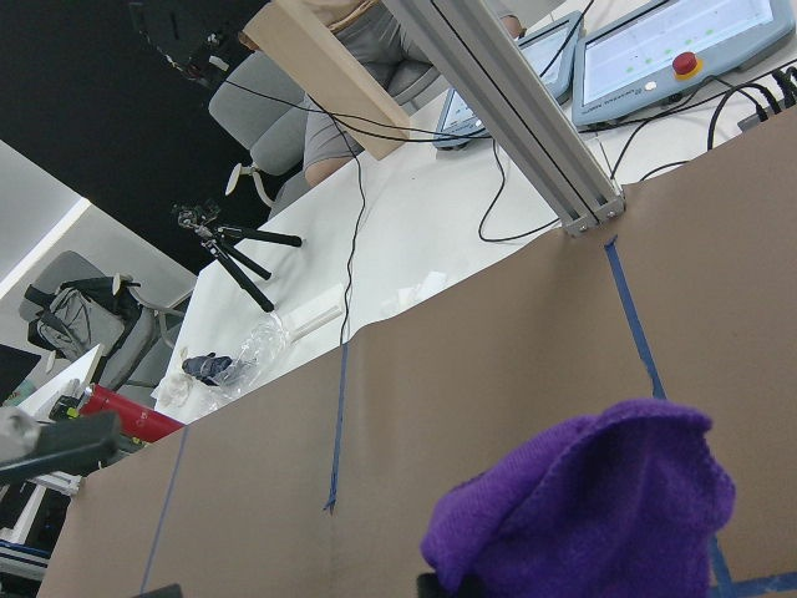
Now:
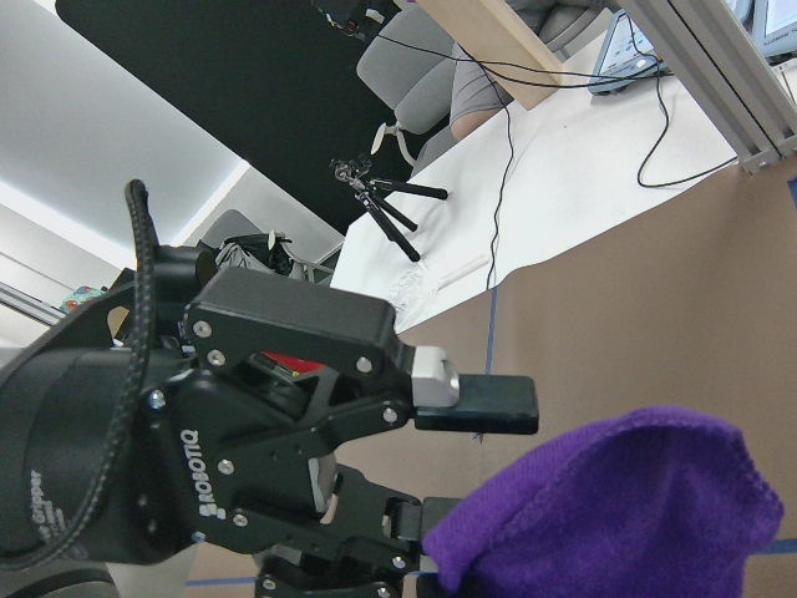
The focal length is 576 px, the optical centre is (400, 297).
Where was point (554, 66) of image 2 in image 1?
[402, 120]
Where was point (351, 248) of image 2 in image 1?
[201, 296]
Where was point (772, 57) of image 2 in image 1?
[590, 126]
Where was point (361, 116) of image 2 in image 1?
[215, 155]
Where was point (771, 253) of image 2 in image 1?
[593, 314]
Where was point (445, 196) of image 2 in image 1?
[299, 243]
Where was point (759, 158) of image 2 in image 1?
[579, 223]
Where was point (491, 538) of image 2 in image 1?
moved
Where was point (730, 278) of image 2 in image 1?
[559, 337]
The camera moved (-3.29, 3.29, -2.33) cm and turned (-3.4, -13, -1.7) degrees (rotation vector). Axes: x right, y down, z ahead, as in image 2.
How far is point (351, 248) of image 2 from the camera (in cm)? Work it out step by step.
Match in image 1: (201, 296)
Lens distortion: small
Corrected for the turn = (201, 296) rotated by (3.4, 13, 1.7) degrees = (339, 259)
Parallax in x = 339 − 351 = -12 px
Pixels from centre = 339 − 400 = -61 px
Depth = (focal length × move right − pixels from centre × move ahead) ÷ parallax = (576 × (-3.29) − (-61) × (-2.33)) ÷ (-12) = (-1895.04 − 142.13) ÷ (-12) = -2037.17 ÷ (-12) = 169.8 cm
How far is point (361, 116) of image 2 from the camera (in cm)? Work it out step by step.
Match in image 1: (215, 155)
Lens distortion: small
Corrected for the turn = (215, 155) rotated by (3.4, 13, 1.7) degrees = (354, 122)
Parallax in x = 354 − 361 = -7 px, too small to triangulate
Depth by eye ≈ 274.4 cm
